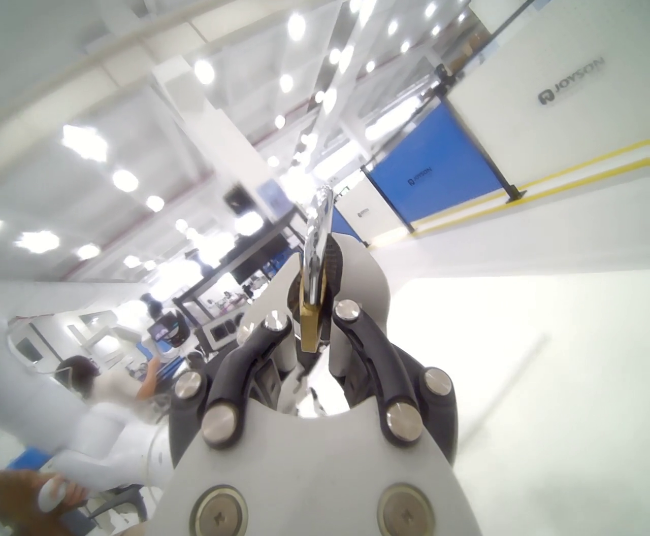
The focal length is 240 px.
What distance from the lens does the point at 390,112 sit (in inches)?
229.52

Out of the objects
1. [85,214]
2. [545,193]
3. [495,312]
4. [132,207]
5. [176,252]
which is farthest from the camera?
[176,252]

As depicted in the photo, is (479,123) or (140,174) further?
(140,174)

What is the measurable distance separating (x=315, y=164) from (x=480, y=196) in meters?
4.596

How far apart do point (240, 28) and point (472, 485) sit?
388.1 cm

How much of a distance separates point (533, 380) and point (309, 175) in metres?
6.344

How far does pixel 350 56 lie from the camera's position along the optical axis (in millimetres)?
4252

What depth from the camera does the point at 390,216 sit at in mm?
3208

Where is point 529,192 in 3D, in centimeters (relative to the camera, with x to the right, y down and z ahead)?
(168.3, -52.3, 189.0)

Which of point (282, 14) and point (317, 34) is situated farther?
point (317, 34)

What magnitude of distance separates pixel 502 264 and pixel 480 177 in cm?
105.2

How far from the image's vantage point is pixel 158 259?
19.093ft

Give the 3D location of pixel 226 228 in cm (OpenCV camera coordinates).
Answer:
(-219.9, -66.8, 565.7)

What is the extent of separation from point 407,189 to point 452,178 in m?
0.544

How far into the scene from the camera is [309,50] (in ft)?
12.656

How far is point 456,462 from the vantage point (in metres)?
0.257

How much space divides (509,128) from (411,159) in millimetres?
916

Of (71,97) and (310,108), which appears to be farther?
(310,108)

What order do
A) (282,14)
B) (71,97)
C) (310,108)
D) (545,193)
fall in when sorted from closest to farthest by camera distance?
(545,193), (71,97), (282,14), (310,108)

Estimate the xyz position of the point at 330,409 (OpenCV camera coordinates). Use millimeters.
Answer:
(19, 314, 493)

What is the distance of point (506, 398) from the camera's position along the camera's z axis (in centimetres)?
27.8

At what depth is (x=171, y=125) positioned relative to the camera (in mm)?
3372

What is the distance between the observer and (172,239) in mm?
5523
